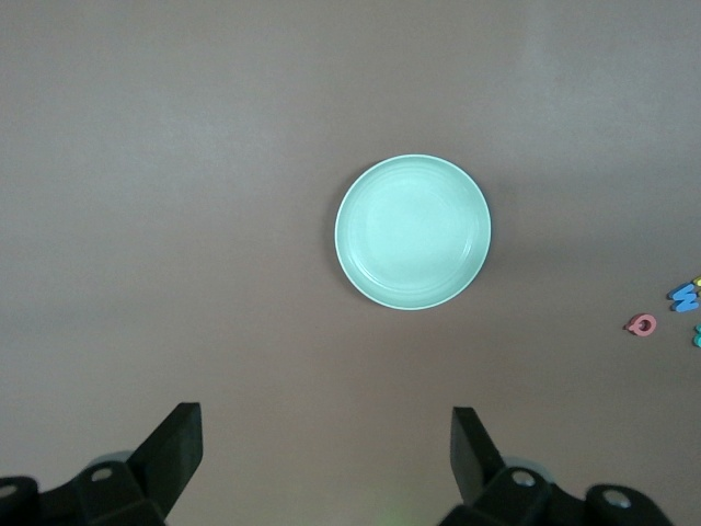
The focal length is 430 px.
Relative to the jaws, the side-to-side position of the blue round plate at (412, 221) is 9 centimeters right.
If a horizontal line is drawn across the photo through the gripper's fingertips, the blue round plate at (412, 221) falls above it.
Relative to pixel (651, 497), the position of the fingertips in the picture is higher.
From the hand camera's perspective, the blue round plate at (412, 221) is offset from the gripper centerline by 9 centimeters up.
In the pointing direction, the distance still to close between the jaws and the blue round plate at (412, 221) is 40 centimeters.
